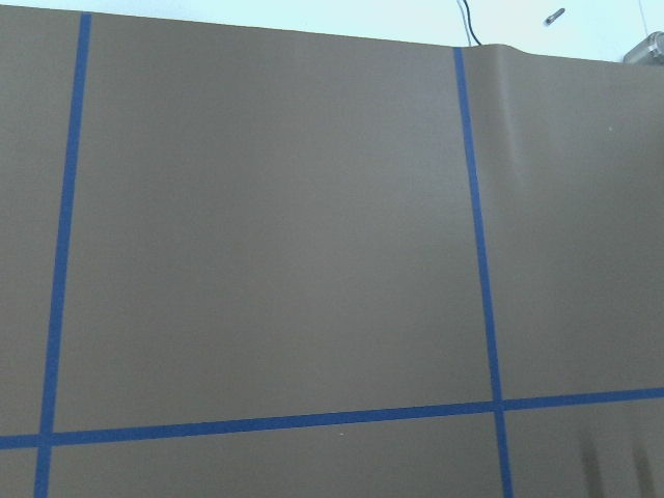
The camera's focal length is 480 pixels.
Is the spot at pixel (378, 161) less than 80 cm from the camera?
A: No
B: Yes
B
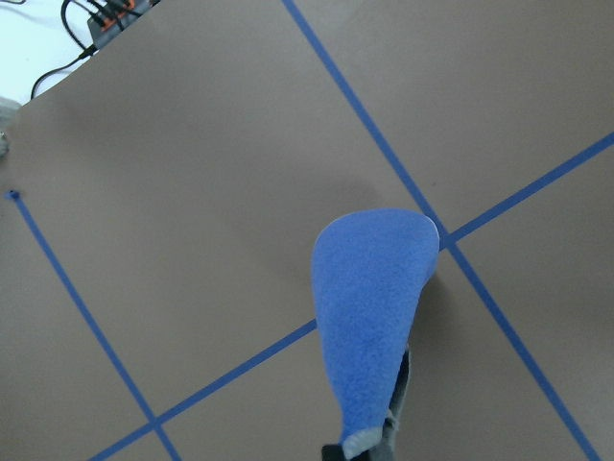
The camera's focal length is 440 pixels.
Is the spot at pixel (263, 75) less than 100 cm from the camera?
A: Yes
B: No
A
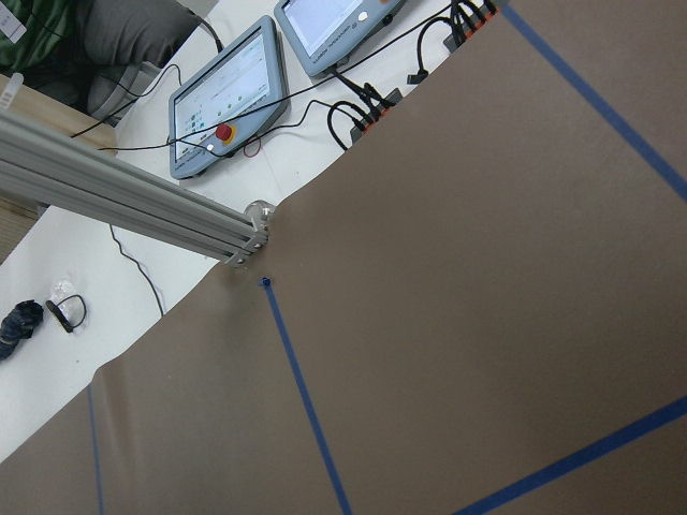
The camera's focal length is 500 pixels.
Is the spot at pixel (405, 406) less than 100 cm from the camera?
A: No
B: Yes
B
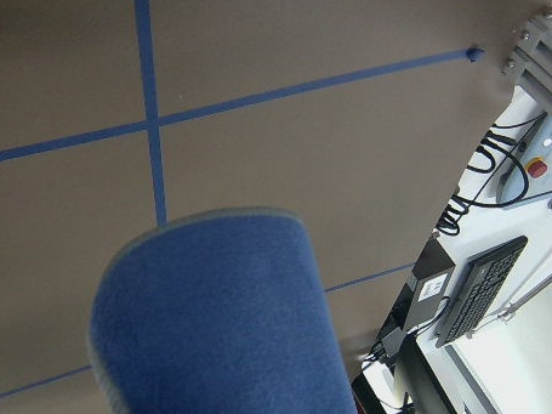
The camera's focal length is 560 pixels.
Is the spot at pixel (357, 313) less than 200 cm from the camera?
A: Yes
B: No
A
